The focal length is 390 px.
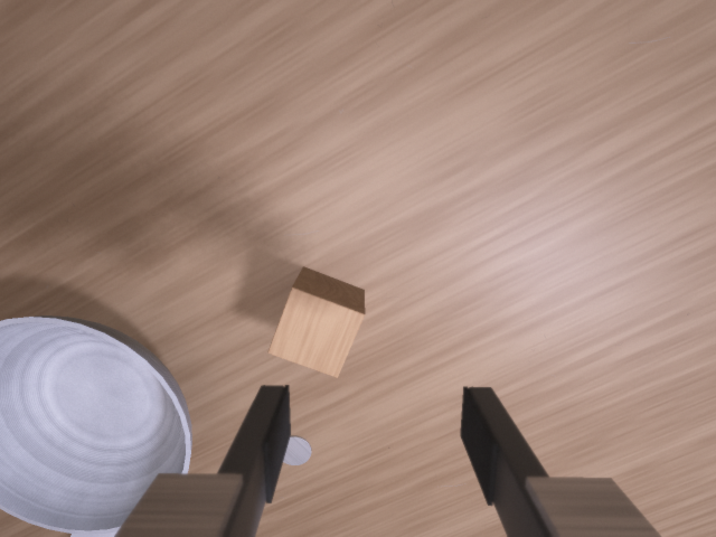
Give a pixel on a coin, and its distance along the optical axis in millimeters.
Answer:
[298, 451], 269 millimeters

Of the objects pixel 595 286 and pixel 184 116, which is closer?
pixel 184 116

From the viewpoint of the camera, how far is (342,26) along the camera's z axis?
7.83 inches

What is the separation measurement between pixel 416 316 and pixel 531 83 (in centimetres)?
14.5

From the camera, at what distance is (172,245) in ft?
0.760

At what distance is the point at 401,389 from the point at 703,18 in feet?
0.859

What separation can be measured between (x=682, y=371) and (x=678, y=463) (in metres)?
0.074

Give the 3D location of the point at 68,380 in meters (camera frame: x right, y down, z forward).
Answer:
(-0.190, 0.074, 0.253)

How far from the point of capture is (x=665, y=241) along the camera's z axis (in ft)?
0.748

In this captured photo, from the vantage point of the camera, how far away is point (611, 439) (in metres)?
0.266

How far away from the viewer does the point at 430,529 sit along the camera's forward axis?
0.289 m

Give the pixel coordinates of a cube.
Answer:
[319,322]

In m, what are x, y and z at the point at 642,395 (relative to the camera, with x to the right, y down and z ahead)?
(0.189, 0.084, 0.256)

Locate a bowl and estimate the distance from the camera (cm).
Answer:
[84,423], 26.2 cm

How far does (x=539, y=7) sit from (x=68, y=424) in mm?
380

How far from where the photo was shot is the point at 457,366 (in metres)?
0.252

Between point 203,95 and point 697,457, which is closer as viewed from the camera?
point 203,95

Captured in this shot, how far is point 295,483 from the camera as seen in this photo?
0.915ft

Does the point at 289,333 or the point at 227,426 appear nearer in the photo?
the point at 289,333

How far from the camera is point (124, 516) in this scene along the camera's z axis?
243 mm
